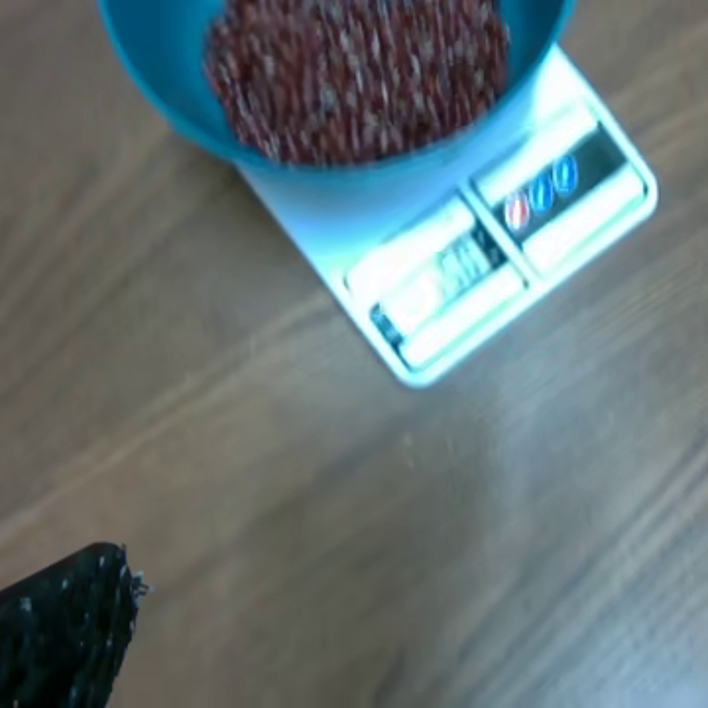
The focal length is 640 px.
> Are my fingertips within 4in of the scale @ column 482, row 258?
no
